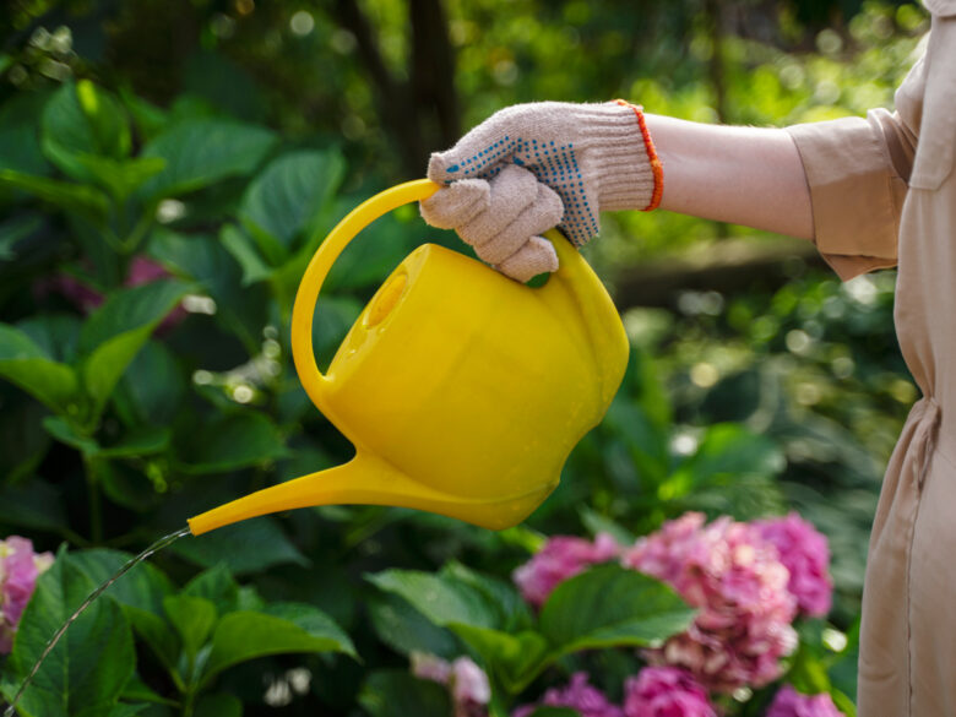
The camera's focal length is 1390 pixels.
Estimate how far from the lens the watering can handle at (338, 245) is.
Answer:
104.0 centimetres.
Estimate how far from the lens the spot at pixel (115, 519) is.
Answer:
151.6 centimetres.
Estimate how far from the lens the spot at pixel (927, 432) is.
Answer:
104.6 centimetres.
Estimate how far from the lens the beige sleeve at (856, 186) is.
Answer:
112.6 centimetres.
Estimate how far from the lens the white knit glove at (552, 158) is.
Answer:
108.4 centimetres.
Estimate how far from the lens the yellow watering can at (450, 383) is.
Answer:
105.7 centimetres.
